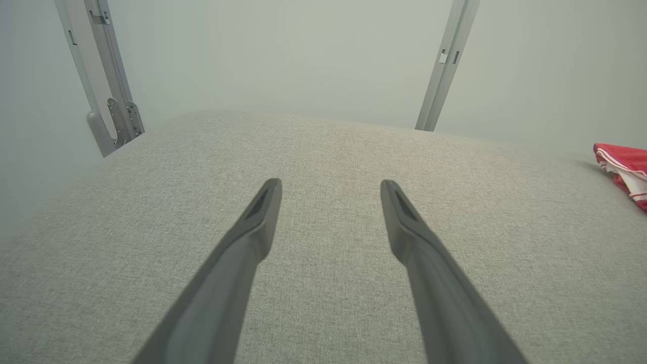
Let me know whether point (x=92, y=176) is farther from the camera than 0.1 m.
Yes.
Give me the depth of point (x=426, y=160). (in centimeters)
I'd say 38.0 cm.
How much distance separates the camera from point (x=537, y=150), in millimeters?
About 480 mm.
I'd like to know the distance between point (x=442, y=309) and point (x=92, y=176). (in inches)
It's about 15.9 in.
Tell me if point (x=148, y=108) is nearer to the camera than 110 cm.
Yes.
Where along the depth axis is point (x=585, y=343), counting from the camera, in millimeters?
That's 184 mm.
